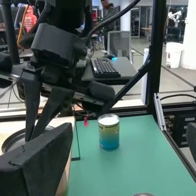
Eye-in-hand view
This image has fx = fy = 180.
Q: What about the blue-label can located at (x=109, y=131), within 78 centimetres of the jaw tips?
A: yes
